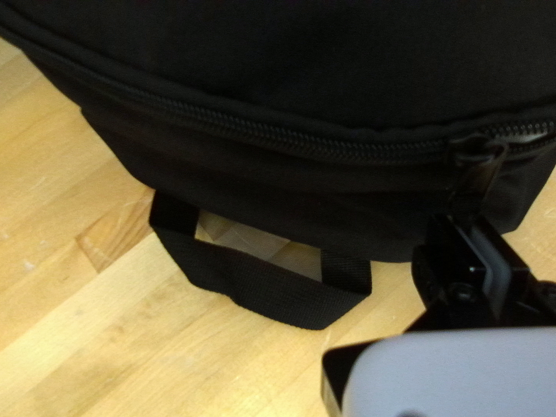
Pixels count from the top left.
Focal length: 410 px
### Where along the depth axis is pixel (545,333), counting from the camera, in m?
0.078

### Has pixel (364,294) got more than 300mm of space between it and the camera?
nope

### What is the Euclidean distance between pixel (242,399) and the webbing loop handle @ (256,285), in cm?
5.7

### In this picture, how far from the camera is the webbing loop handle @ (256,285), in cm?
19.9

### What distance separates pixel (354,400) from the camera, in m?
0.070

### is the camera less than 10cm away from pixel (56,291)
nope

